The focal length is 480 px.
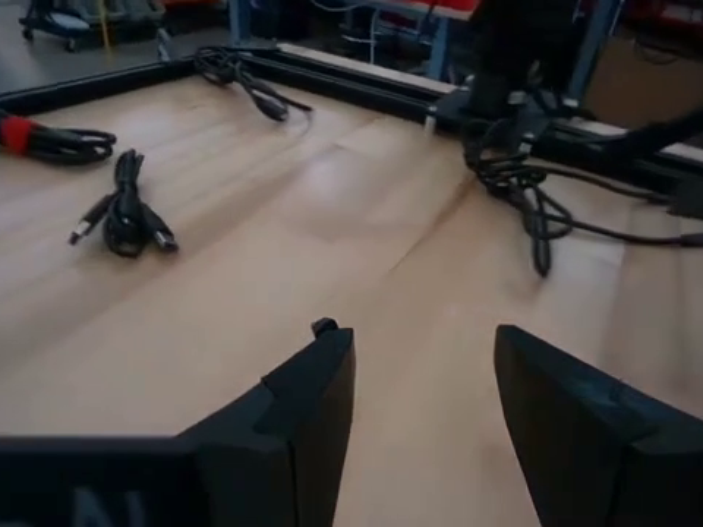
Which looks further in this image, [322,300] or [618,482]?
[322,300]

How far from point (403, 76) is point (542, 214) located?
14.67 inches

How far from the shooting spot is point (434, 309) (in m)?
0.29

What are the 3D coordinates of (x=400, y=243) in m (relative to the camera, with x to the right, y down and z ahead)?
(0.037, -0.014, 0.347)

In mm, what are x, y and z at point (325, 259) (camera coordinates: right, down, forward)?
(-17, -2, 324)

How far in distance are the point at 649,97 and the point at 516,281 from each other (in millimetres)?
1942

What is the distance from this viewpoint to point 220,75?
0.60m

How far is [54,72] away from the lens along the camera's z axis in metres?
3.18

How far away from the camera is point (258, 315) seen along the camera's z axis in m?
0.28

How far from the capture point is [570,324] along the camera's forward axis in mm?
289

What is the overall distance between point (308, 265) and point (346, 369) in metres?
0.23

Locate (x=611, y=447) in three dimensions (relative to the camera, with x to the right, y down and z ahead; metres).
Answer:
(0.035, 0.024, 0.060)

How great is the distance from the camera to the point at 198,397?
0.23 m

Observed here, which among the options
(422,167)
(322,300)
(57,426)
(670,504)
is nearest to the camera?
(670,504)

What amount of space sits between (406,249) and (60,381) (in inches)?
8.59

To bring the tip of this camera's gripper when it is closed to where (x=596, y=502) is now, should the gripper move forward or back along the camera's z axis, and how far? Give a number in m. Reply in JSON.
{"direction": "back", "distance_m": 0.045}

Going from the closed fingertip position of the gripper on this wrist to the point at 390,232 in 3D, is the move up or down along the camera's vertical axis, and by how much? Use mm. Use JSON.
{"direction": "up", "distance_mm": 44}

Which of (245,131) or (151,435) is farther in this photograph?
(245,131)

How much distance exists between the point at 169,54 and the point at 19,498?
26.51 inches

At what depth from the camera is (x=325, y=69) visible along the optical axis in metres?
0.65

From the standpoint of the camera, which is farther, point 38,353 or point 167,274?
point 167,274

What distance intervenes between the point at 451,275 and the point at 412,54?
3549 millimetres

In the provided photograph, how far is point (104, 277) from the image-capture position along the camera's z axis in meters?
0.29

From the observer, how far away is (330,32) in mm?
4486

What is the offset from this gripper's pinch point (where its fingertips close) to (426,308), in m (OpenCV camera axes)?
(0.028, 0.007, 0.183)

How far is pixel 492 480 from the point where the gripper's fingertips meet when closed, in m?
0.13

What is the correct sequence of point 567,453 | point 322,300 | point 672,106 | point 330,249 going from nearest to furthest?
point 567,453
point 322,300
point 330,249
point 672,106
